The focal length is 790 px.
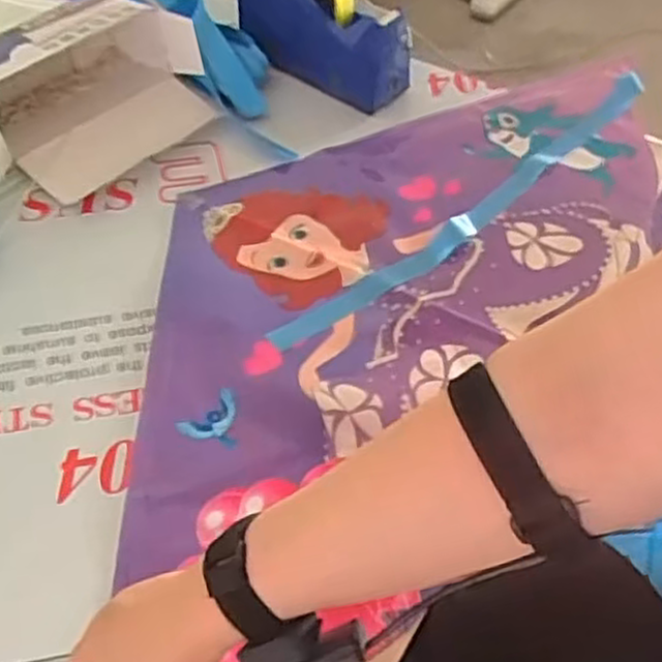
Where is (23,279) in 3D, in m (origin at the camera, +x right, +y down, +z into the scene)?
(-0.275, -0.045, 0.710)

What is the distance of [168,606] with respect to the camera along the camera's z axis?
0.409 metres

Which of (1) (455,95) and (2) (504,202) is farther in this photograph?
(1) (455,95)

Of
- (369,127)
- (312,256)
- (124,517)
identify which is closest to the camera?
(124,517)

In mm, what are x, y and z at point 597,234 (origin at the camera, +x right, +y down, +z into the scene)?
(248, -89, 749)

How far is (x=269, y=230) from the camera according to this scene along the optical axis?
29.37 inches

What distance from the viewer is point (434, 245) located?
2.403 feet

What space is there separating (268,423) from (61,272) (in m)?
0.257

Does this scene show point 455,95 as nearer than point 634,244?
No

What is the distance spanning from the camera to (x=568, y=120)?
0.854 meters

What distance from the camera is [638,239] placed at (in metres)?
0.737

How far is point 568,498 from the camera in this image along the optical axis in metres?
0.328

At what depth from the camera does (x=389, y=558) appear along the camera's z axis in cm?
36.7

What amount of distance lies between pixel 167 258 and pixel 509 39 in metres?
1.193

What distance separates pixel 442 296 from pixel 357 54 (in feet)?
0.948

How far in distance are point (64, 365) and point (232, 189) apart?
251mm

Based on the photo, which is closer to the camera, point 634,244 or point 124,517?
point 124,517

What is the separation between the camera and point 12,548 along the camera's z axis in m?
0.545

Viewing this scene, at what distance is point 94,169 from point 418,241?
32.1cm

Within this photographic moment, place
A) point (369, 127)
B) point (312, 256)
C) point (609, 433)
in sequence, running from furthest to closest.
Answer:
point (369, 127) > point (312, 256) > point (609, 433)

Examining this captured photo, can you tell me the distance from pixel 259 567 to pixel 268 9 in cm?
65.7

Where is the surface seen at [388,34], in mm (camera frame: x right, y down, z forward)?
(57, -295, 811)

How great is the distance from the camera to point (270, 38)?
0.884 meters
